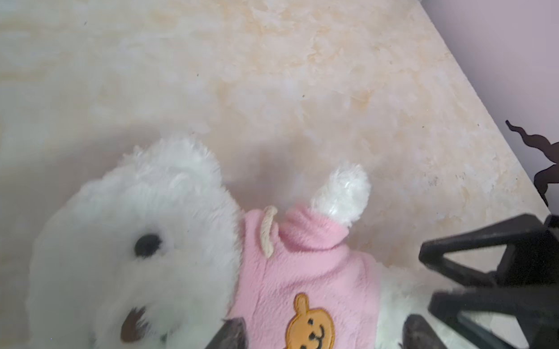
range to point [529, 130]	0.548m
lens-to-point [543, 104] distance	0.518m
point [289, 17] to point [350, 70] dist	0.118m
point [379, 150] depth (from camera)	0.395m
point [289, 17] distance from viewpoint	0.445m
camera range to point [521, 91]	0.548m
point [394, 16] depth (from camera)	0.566m
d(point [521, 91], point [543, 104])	0.049m
